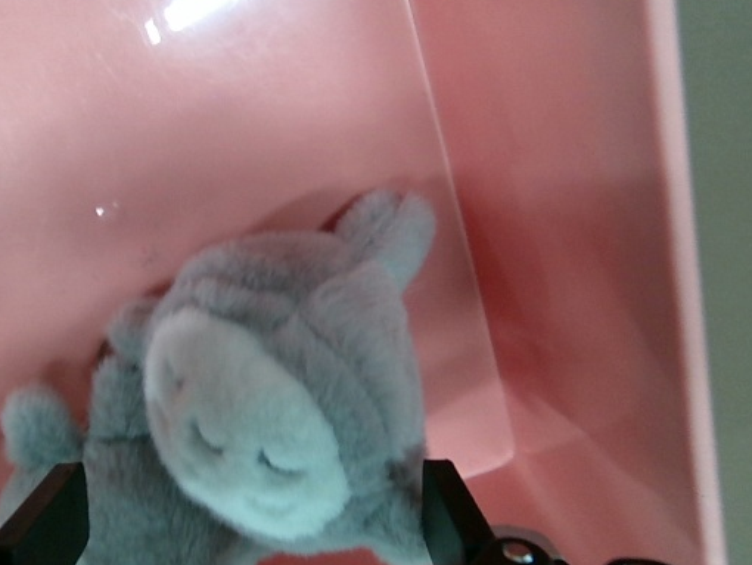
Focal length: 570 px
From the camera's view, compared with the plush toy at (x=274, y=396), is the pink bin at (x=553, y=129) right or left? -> right
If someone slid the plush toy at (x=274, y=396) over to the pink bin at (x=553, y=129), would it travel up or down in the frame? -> up
